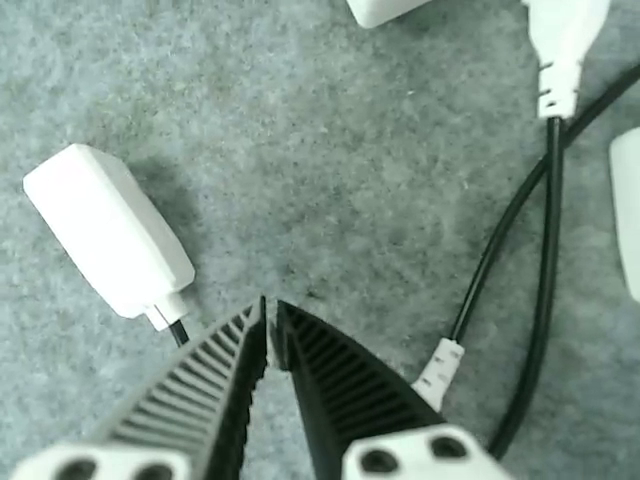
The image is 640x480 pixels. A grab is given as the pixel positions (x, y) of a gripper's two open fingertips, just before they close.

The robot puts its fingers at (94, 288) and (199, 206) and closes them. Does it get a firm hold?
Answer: Yes

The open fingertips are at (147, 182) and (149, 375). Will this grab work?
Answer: No

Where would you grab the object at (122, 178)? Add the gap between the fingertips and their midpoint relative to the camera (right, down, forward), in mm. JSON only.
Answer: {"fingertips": [[85, 286], [196, 189]], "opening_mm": 49, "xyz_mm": [-57, 0, 145]}

